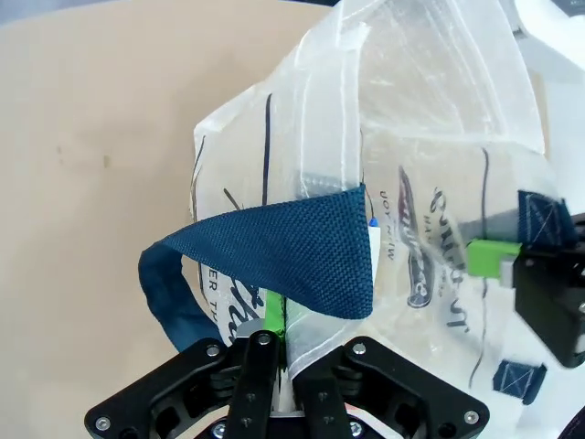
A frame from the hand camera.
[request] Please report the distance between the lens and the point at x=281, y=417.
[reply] 0.080 metres
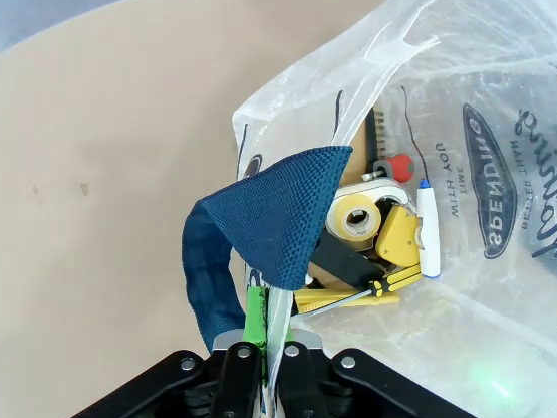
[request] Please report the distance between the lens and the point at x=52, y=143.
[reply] 0.331 metres
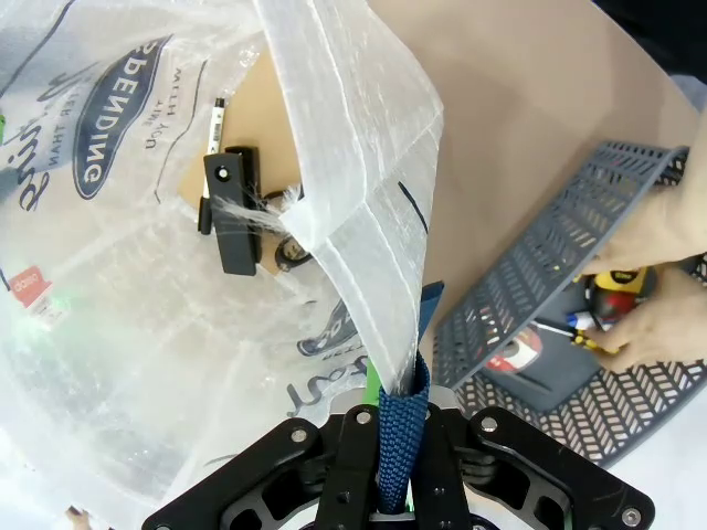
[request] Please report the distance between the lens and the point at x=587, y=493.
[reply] 0.067 metres
